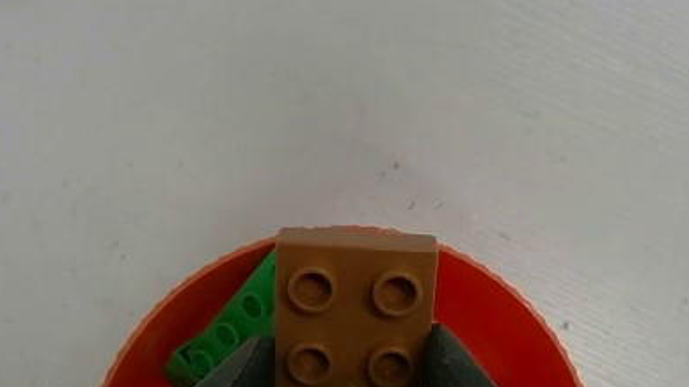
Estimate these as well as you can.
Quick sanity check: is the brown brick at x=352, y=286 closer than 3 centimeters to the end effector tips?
Yes
